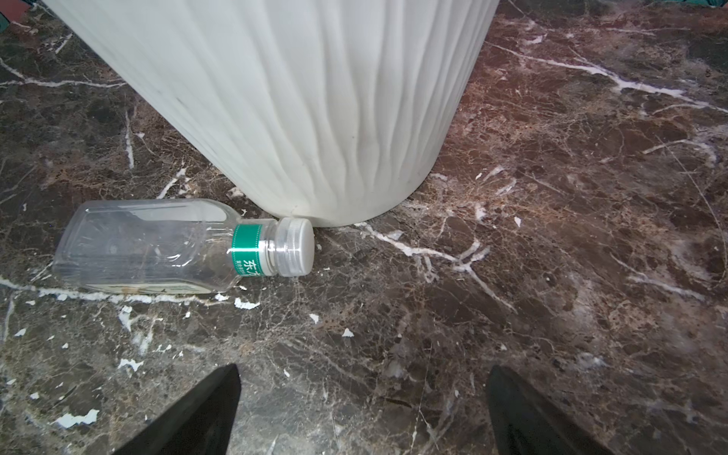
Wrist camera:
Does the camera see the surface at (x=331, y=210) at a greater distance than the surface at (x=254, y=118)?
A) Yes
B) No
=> A
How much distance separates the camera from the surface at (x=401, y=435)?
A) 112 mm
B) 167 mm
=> B
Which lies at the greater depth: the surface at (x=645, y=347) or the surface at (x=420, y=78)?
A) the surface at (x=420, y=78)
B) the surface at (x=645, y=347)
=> B
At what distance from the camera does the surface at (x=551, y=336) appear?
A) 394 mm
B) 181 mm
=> B
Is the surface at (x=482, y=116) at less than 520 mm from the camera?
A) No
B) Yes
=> B
